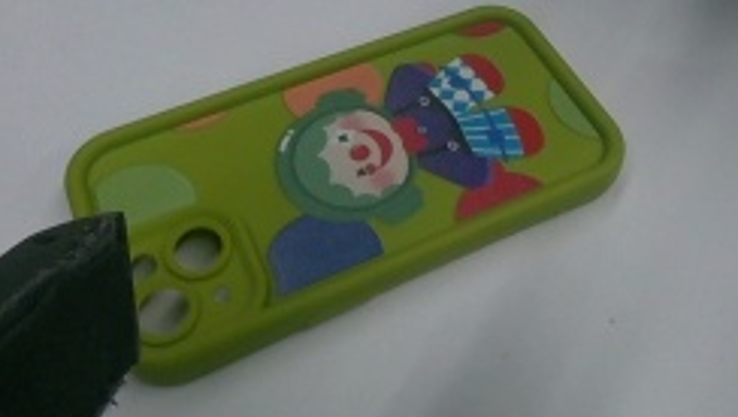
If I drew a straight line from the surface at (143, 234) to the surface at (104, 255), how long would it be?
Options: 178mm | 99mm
99mm
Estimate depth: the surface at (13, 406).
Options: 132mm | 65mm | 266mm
65mm
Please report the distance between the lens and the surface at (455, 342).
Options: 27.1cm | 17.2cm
17.2cm
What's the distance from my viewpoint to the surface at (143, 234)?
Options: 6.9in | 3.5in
6.9in
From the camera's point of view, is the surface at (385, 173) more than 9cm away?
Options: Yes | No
Yes
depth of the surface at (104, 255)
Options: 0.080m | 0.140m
0.080m
